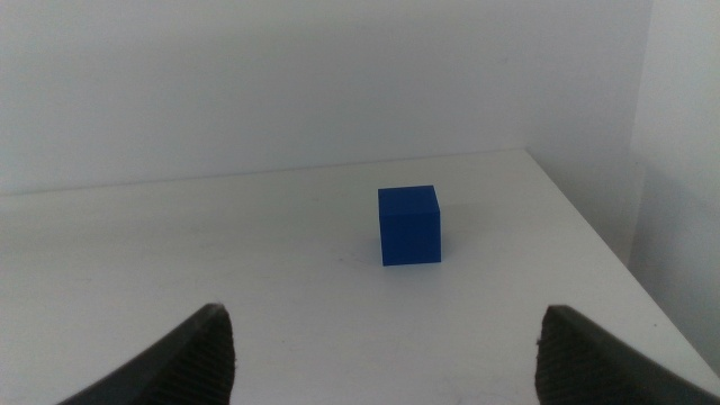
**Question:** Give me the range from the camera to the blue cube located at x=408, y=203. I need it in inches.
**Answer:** About 17.5 inches.

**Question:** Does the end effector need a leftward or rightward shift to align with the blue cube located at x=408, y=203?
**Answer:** Right.

